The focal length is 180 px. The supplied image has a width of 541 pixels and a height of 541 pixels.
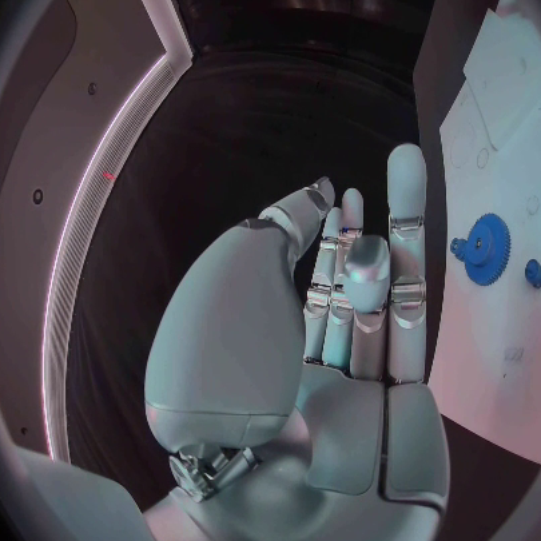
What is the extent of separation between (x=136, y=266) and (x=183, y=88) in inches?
40.65

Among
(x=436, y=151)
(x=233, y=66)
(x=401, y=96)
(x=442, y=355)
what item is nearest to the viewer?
(x=442, y=355)

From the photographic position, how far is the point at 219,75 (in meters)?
0.867

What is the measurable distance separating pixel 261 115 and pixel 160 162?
57.9 cm

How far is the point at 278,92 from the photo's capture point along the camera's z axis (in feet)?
2.295

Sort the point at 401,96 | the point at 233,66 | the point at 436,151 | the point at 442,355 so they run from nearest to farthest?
the point at 442,355 → the point at 436,151 → the point at 401,96 → the point at 233,66

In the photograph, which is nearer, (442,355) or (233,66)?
(442,355)

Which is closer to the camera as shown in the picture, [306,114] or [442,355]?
[442,355]

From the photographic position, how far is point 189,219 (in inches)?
26.96

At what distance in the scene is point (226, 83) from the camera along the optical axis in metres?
0.824

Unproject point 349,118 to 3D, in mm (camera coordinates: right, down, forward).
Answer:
(312, -495, 586)

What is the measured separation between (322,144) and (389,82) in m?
0.563

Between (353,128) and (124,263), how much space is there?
3.808 ft

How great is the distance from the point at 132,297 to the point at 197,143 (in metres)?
0.657

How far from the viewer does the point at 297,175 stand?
0.588 meters

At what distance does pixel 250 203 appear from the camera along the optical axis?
0.615 metres

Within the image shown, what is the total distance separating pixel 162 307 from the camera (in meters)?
0.653

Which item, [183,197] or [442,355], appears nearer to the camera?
[442,355]

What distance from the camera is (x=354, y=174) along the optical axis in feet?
1.763

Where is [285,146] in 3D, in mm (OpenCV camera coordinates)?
(51, -379, 625)

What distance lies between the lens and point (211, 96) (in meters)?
0.827

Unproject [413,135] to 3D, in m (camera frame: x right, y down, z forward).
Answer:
(0.600, -0.457, 0.528)

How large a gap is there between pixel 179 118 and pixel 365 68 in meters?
1.086
